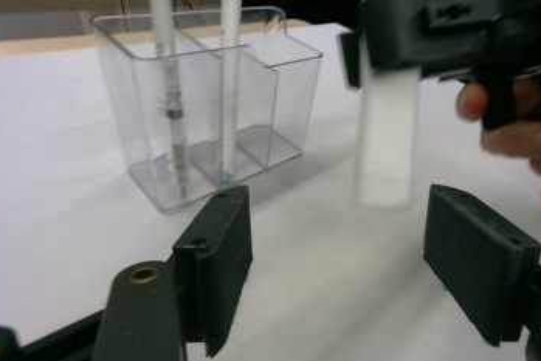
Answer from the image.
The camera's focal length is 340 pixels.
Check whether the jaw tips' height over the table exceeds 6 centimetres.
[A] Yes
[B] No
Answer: [A] Yes
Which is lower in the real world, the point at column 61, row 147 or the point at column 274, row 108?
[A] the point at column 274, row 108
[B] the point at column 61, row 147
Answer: [B] the point at column 61, row 147
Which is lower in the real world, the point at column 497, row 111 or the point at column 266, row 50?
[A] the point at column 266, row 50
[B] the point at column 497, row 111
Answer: [A] the point at column 266, row 50
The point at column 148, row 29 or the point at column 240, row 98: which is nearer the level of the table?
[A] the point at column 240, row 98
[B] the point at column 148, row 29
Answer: [A] the point at column 240, row 98
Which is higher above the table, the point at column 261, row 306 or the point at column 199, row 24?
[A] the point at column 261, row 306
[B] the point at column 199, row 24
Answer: [B] the point at column 199, row 24
